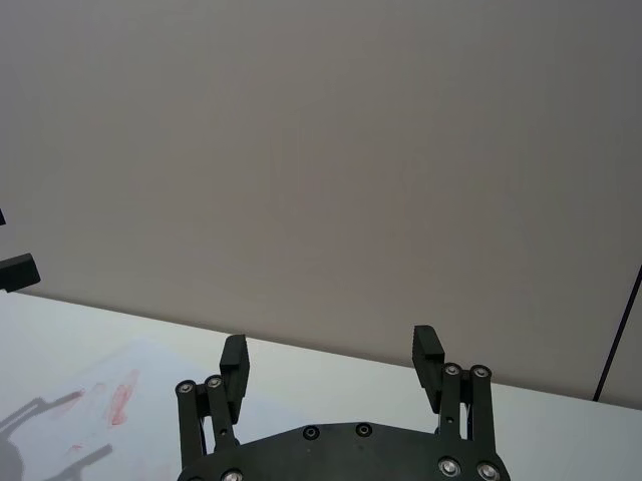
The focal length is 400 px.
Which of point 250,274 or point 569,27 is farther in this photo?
point 250,274

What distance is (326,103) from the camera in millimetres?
350

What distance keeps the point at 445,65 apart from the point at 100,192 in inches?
15.17

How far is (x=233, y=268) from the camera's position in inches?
17.52

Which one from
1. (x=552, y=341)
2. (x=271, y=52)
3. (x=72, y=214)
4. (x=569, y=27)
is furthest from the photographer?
(x=72, y=214)

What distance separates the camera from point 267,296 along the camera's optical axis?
1.476ft

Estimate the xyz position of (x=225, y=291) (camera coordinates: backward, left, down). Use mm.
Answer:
(-461, 114, 59)

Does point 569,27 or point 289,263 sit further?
point 289,263

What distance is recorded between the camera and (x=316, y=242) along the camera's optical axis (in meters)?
0.407

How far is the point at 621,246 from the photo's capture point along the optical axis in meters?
0.340

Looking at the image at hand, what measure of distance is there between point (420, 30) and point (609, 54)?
0.140 meters

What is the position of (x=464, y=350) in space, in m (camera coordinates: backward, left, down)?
(-0.423, -0.153, 0.118)

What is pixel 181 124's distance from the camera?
389 millimetres

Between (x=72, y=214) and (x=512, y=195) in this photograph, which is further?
(x=72, y=214)

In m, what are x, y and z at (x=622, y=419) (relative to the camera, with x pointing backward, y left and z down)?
(-0.371, -0.284, 0.170)

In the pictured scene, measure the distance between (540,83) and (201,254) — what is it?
36.7cm

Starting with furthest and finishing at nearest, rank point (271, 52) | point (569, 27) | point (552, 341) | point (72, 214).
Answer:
point (72, 214) > point (552, 341) > point (271, 52) > point (569, 27)

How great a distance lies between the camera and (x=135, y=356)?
1.377ft

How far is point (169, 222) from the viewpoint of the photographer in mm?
440

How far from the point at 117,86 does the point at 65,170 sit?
5.06 inches

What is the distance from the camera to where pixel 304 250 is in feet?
1.359

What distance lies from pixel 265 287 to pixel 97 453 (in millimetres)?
213

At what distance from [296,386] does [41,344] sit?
0.286 m
